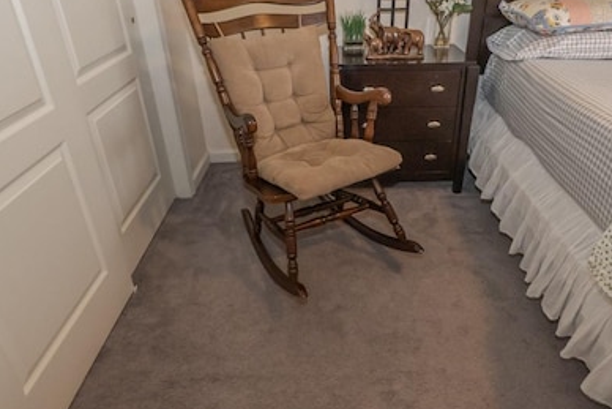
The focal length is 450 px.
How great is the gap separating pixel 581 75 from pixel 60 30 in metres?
1.97

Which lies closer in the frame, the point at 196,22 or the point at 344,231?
the point at 196,22

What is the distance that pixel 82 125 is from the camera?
155cm

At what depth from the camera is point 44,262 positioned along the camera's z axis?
1.37 m

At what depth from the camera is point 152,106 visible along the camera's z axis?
7.32 ft

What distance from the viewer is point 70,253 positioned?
1490 millimetres

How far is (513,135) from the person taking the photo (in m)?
2.14

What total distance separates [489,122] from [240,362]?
1.74 metres

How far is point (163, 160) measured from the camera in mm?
2399

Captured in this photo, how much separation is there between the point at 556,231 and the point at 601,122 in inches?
16.7

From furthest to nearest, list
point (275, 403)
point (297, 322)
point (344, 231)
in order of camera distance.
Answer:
point (344, 231) → point (297, 322) → point (275, 403)

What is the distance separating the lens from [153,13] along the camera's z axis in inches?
80.6

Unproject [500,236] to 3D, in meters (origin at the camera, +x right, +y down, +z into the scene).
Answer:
(0.93, 0.15, 2.08)

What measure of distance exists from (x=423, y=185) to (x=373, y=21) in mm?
923

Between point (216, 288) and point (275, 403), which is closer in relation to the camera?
point (275, 403)

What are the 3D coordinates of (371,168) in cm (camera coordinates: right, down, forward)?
(26, -14, 173)

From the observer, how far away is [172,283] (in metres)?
1.95

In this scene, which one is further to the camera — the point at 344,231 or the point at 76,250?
the point at 344,231

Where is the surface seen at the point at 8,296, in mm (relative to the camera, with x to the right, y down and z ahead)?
(-760, 233, 1228)

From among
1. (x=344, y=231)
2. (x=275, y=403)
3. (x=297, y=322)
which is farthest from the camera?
(x=344, y=231)

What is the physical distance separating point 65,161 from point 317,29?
3.82ft

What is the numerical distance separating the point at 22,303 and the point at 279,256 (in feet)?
3.30

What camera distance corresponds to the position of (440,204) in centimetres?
233
